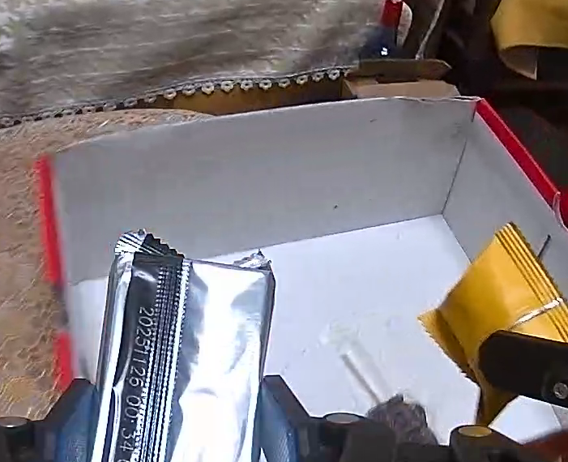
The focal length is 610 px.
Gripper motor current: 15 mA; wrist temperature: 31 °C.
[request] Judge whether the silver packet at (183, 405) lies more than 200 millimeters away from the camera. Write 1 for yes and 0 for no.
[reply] 0
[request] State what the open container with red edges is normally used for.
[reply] Storing or carrying items.
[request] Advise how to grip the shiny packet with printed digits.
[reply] Gently, without crushing its contents.
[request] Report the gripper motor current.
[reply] The gripper motor current is 15 mA.
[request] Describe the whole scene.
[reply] A gripper holds a silver foil packet over an open box with a white interior and red edges. A yellow wrapper and a few other small items are also in view around the box. The box rests on a patterned tan surface, with a pale fabric edged in a decorative trim behind it.
